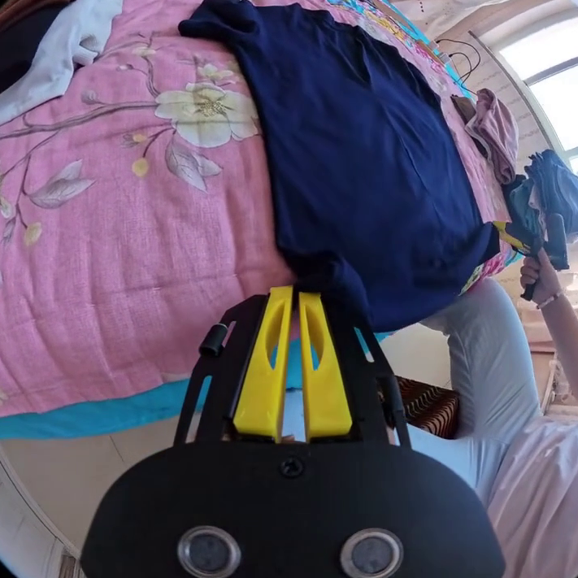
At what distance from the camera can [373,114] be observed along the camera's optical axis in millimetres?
258

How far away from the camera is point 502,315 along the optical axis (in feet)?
1.239

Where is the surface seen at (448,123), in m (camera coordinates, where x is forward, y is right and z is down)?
(0.400, 0.401, -0.422)

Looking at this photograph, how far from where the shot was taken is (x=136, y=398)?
0.485 ft

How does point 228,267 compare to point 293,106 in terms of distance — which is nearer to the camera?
point 228,267

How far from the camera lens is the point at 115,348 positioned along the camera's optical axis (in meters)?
0.132

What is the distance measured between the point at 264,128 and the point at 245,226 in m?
0.101

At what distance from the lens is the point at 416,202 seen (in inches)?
10.00

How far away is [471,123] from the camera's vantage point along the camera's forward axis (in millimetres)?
470

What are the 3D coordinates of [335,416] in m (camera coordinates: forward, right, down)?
(0.062, 0.014, 0.039)

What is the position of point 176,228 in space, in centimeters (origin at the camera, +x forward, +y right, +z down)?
(15.2, -8.2, -4.3)

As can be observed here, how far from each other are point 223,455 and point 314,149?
24.4cm

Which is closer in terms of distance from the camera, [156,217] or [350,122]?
[156,217]

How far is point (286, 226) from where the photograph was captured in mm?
184

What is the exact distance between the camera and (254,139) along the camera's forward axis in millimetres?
180

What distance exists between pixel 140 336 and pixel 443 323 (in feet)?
2.093

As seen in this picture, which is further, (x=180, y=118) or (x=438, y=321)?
(x=438, y=321)

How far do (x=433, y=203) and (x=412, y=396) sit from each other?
40.0cm

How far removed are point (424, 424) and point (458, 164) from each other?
0.518m

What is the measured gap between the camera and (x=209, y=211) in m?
0.163

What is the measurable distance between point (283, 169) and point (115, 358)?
0.202 meters

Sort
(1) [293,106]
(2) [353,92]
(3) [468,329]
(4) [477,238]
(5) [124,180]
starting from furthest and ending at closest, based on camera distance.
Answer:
1. (3) [468,329]
2. (4) [477,238]
3. (2) [353,92]
4. (1) [293,106]
5. (5) [124,180]

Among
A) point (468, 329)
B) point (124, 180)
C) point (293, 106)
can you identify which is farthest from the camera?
point (468, 329)
